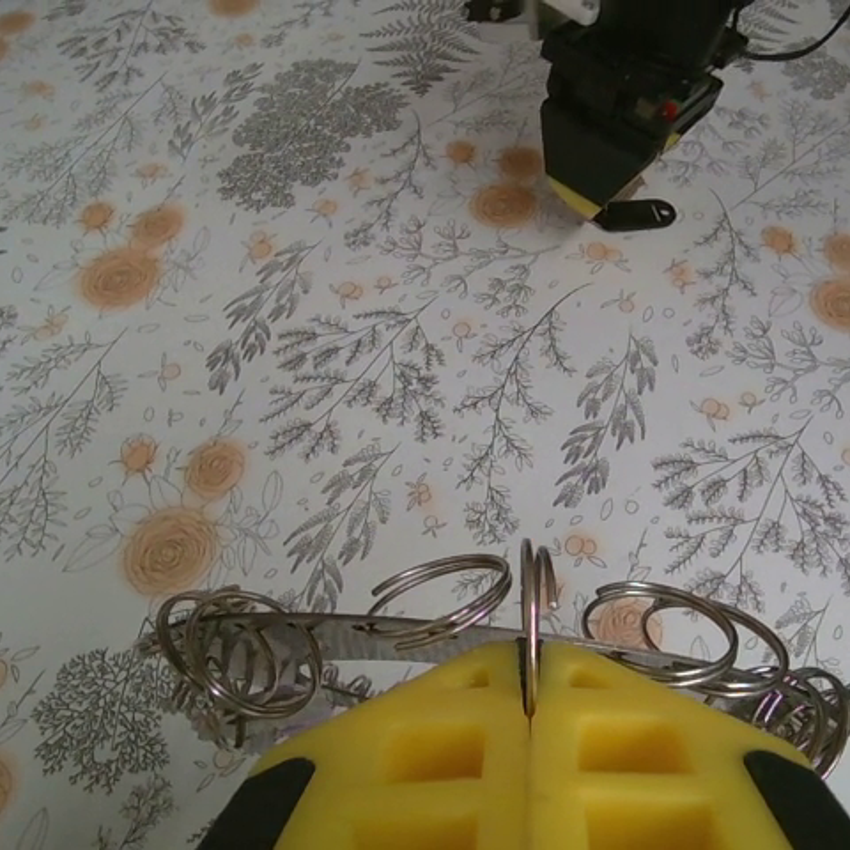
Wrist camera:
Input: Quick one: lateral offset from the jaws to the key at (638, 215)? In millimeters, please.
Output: 68 mm to the right.
